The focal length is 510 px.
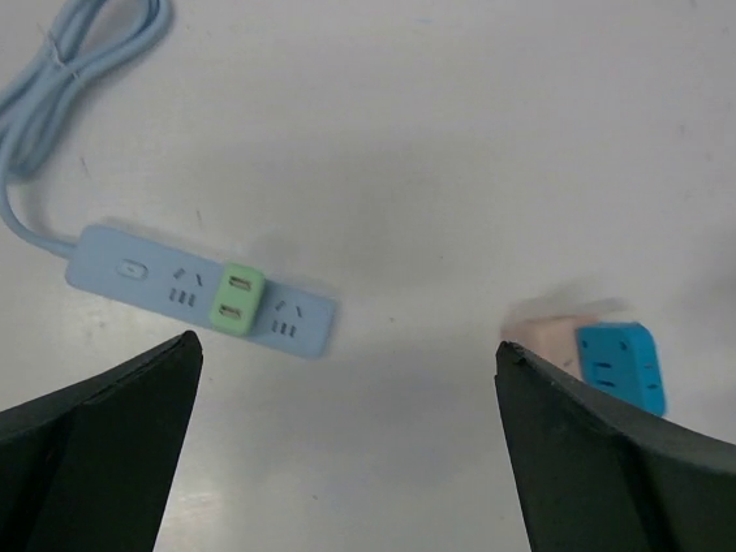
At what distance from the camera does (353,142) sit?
407 millimetres

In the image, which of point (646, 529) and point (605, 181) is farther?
point (605, 181)

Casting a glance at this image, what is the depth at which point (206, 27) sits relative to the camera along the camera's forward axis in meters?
0.392

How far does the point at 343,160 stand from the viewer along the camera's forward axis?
1.322ft

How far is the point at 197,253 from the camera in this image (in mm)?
372

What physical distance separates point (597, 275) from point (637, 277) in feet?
0.133

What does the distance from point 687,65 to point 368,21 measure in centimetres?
31.0

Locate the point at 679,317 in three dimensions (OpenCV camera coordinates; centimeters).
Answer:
(27.9, 3.7, 45.2)

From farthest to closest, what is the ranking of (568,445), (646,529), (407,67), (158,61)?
(407,67) > (158,61) > (568,445) > (646,529)

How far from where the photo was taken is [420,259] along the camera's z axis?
0.407 meters

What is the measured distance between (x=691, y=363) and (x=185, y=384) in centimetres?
46.3

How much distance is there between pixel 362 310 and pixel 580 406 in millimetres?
302

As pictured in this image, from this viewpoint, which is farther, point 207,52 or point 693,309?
point 693,309

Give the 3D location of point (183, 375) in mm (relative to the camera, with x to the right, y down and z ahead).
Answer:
(-49, 27, 135)

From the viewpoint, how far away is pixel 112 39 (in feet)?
1.193

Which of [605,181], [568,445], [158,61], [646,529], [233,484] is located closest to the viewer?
[646,529]

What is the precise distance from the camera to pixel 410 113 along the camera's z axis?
1.377 feet

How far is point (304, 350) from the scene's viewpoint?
1.159 ft

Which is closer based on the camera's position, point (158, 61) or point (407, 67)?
point (158, 61)

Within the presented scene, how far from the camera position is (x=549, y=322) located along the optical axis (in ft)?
1.252

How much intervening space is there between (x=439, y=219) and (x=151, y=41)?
0.831ft

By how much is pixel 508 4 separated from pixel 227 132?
0.892 ft

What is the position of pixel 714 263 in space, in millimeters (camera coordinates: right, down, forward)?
(320, -11, 466)
